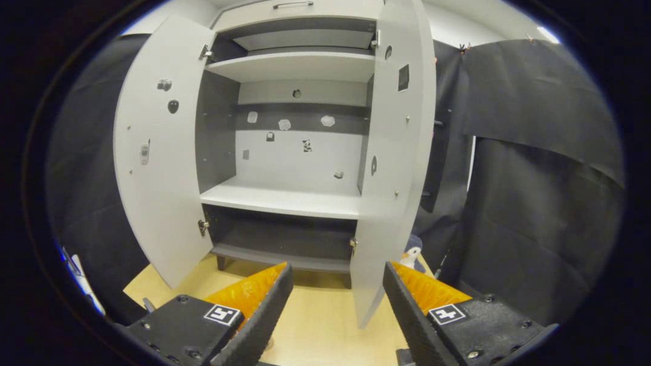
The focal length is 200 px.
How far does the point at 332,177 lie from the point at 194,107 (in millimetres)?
545

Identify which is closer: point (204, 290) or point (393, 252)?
point (393, 252)

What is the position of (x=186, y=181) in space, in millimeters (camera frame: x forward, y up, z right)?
(428, 9, -378)

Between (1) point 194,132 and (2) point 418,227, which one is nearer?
(1) point 194,132

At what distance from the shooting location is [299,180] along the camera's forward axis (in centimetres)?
72.4

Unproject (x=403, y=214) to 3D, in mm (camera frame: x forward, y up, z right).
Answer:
(202, -40, 88)

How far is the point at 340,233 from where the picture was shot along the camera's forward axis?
76.1 cm

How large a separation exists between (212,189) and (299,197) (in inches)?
12.10

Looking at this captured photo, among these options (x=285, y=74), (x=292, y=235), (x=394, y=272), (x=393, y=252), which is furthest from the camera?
(x=292, y=235)

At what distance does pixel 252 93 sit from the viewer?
2.052 feet

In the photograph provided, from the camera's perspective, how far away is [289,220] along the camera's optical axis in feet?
2.679

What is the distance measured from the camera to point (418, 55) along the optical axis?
153 millimetres

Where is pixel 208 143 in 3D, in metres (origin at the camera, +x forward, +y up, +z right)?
(0.513, 0.143, -0.365)

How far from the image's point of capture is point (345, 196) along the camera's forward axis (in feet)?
2.029

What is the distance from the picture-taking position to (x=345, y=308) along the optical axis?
1.571ft

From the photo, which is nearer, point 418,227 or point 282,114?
point 282,114

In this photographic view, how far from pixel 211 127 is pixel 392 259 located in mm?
619

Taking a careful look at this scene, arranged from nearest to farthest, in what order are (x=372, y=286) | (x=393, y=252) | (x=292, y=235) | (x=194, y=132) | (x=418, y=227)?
(x=393, y=252) → (x=372, y=286) → (x=194, y=132) → (x=292, y=235) → (x=418, y=227)

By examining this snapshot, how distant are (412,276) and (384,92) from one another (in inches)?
13.29

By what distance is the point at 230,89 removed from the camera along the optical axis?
55.9cm

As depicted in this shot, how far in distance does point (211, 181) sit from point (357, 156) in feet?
1.692

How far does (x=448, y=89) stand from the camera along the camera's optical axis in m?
0.794

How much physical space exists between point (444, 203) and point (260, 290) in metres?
1.120
